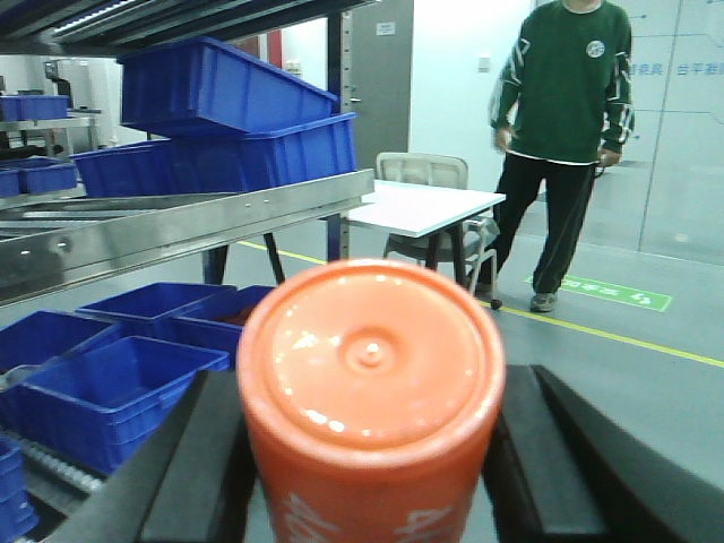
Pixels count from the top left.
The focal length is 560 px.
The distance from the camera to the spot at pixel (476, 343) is 0.1m.
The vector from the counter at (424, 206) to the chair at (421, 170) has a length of 0.5m.
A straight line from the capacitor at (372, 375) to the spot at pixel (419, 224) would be 2.0m long.
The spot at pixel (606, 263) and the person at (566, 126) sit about 1.5m from each other.
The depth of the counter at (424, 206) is 2.4m.
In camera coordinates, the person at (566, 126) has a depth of 2.9m.
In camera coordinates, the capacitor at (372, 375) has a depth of 0.1m.
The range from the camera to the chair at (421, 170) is 2.9m.
